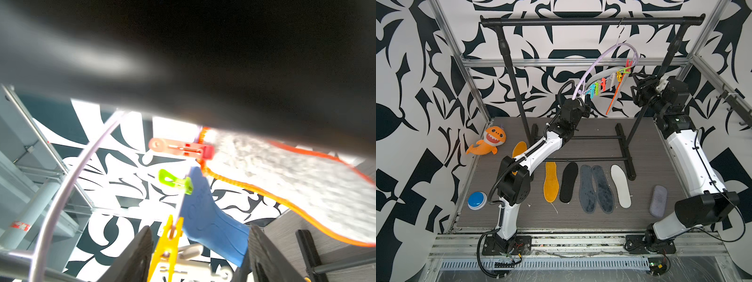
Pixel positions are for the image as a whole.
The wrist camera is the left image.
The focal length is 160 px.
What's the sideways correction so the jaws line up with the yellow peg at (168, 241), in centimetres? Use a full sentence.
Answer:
With respect to the gripper tips, the lateral displacement of the yellow peg at (168, 241) is 2.3 cm left.
